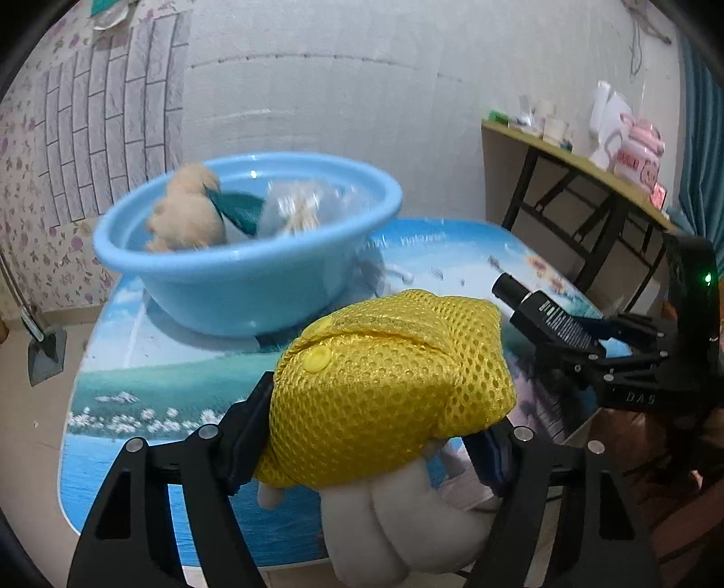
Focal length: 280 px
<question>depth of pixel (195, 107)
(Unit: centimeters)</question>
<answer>48.6</answer>
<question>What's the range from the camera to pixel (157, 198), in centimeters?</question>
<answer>20.9</answer>
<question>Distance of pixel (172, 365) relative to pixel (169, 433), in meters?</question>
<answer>0.056</answer>
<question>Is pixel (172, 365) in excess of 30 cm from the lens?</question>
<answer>nope</answer>
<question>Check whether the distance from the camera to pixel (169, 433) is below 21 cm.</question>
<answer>yep</answer>
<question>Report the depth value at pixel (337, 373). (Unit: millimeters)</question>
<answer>79</answer>
